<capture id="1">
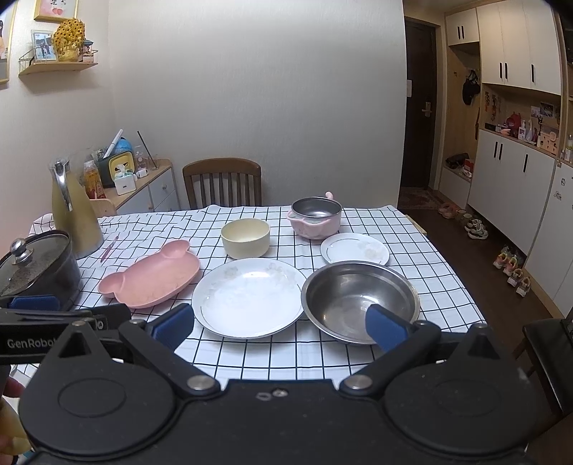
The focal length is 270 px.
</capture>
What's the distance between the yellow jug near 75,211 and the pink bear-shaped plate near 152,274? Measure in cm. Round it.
They're about 32 cm apart.
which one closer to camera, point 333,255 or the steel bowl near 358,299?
The steel bowl near 358,299.
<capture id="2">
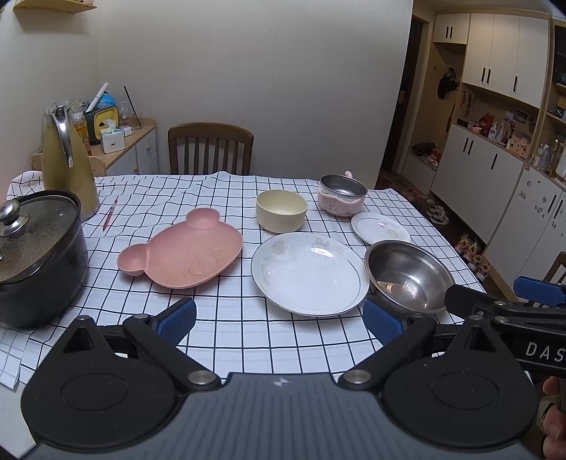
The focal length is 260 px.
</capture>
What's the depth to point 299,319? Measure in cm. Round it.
It's about 39 cm away.
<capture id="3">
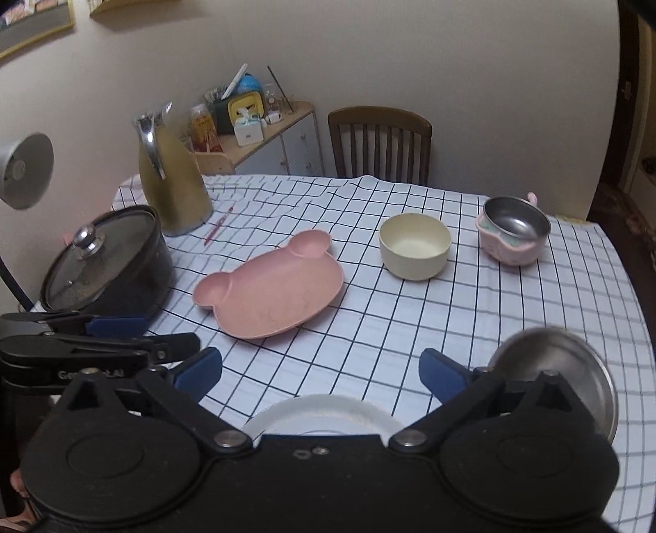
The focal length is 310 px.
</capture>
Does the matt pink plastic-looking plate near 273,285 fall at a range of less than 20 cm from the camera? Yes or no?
no
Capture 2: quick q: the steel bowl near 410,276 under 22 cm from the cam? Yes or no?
no
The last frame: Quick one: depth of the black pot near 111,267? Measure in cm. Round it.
Somewhere near 38 cm.
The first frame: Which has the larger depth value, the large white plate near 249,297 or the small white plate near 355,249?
It's the small white plate.
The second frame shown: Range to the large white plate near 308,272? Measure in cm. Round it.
It's 47 cm away.
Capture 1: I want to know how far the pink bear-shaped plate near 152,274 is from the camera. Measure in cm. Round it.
Roughly 54 cm from the viewpoint.
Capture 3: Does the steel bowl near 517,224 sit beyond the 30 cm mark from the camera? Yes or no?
yes
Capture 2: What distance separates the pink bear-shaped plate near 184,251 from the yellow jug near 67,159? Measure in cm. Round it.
About 32 cm apart.
